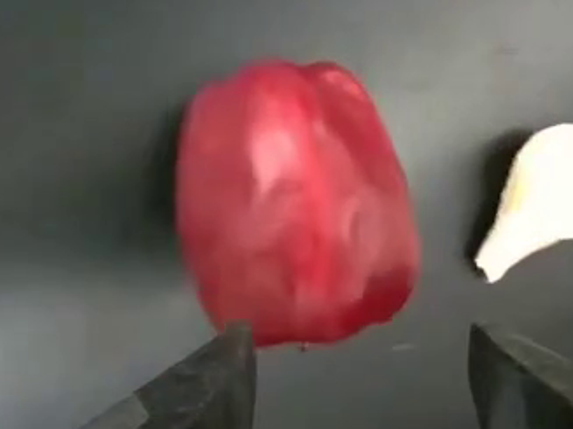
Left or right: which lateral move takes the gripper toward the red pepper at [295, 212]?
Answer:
Left
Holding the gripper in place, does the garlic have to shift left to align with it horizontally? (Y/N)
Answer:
Y
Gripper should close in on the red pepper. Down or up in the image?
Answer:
Up
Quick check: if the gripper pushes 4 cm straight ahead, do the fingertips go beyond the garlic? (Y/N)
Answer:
N
